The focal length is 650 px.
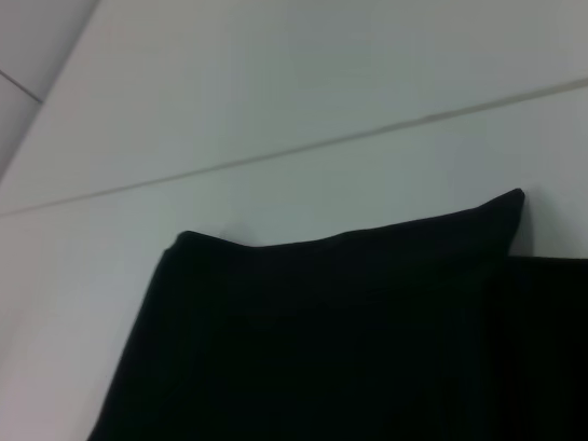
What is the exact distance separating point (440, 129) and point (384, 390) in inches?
6.08

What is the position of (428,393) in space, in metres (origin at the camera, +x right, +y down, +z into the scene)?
(0.058, 0.074, 0.280)

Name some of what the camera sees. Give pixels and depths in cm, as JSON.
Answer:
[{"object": "shirt", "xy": [361, 363], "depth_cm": 31.0}]

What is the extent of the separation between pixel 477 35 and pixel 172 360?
26.7 centimetres

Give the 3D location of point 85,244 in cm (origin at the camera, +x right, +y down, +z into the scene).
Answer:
(-17.9, 2.0, 56.8)

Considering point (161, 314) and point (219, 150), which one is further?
point (219, 150)

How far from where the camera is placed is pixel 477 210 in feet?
1.050

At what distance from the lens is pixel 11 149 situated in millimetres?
837

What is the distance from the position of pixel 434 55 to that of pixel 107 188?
330 mm

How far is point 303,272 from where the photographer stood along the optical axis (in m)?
0.370

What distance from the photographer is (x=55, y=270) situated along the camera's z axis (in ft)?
1.898

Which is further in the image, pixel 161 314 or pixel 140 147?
pixel 140 147

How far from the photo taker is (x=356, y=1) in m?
0.500

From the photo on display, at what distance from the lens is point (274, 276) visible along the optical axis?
1.255 feet

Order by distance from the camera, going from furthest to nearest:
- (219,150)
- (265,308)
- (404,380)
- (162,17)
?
(162,17) > (219,150) > (265,308) > (404,380)

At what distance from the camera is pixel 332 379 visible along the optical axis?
316mm

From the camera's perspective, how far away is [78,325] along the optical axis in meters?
0.504

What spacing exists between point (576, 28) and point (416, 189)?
118 millimetres
